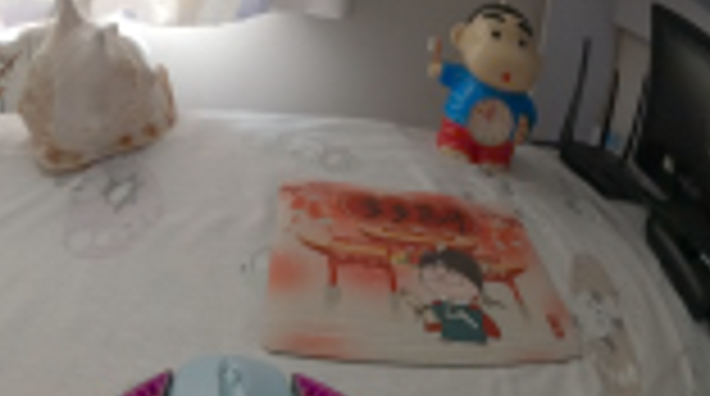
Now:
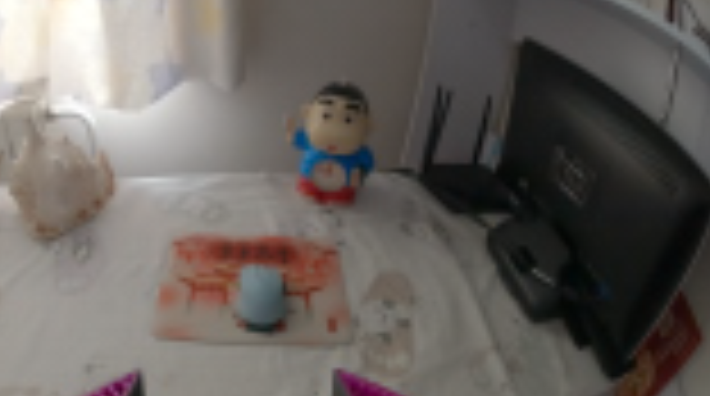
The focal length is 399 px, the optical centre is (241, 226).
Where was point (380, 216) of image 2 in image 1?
[542, 188]
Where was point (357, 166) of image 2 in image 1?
[523, 113]
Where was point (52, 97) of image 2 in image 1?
[96, 12]
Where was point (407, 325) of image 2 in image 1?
[621, 326]
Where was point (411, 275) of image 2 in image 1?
[602, 261]
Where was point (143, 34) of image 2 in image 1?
out of view
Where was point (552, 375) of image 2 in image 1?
out of view
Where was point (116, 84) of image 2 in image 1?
out of view
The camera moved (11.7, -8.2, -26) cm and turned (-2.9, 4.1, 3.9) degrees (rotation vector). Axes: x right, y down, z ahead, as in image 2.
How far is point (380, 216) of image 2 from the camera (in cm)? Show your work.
Match in image 1: (542, 188)
Lens distortion: too large to triangulate
Estimated depth ≈ 70.9 cm
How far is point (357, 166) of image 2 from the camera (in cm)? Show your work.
Match in image 1: (523, 113)
Lens distortion: too large to triangulate
Estimated depth ≈ 67.1 cm
